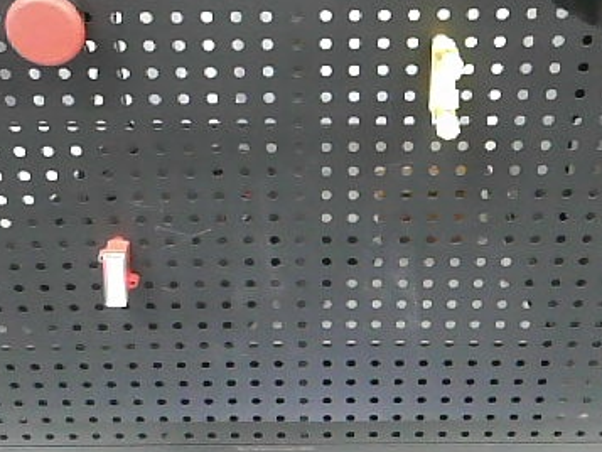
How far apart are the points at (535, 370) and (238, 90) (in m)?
0.273
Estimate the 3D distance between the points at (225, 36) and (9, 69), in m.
0.120
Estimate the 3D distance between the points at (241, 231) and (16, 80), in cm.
15.5
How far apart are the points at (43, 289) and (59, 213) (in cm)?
5.8
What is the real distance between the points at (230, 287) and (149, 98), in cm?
13.4
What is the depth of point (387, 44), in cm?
45.0
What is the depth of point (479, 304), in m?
0.522
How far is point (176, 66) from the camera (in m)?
0.450
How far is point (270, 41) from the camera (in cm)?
44.8
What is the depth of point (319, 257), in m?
0.509
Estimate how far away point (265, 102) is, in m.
0.465
